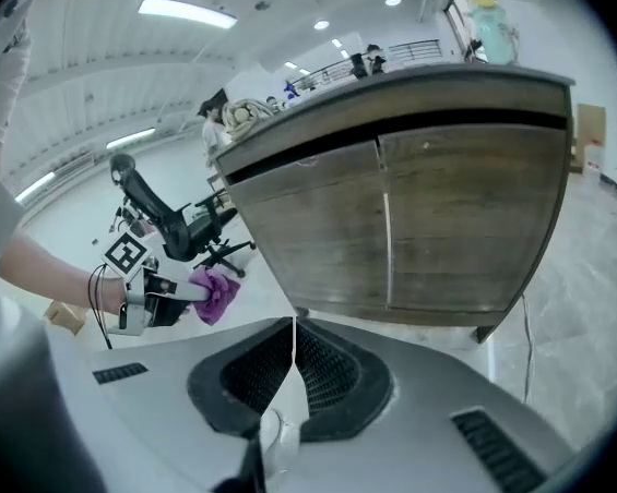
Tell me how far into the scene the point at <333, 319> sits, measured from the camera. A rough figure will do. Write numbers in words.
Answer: Seventy-one centimetres
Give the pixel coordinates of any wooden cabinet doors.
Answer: <380, 231>
